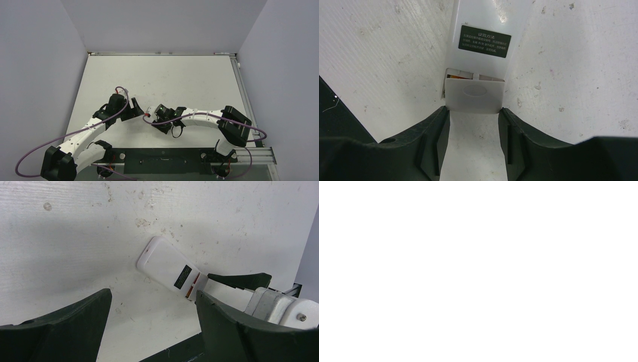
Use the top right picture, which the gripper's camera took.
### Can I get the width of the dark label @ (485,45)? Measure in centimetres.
Best guess: 1.7 centimetres.

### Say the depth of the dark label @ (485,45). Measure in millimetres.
122 millimetres from the camera.

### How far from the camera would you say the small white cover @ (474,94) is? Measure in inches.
Looks like 5.3 inches.

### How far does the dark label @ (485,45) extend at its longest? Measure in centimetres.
Estimated 3.7 centimetres.

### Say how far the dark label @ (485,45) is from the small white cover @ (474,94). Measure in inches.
Roughly 1.6 inches.

